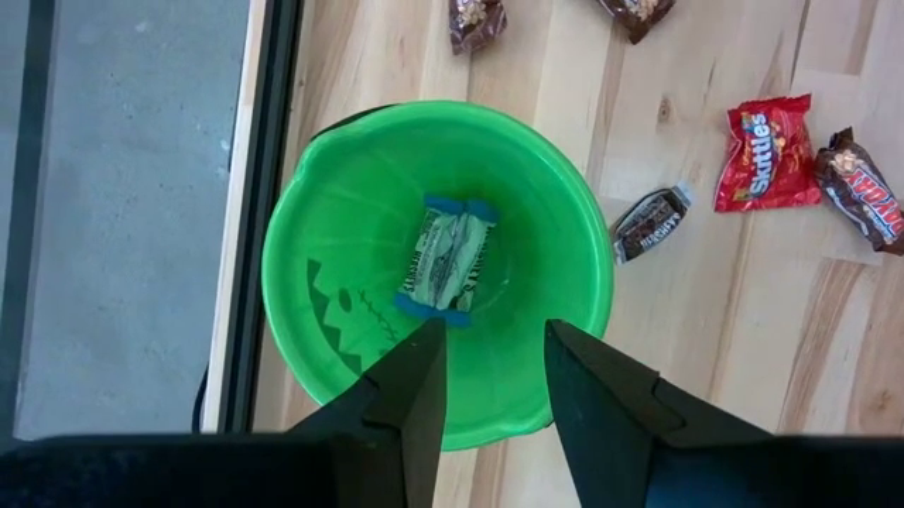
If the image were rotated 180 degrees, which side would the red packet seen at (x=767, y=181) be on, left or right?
Left

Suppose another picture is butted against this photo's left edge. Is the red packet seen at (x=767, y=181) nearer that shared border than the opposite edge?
No

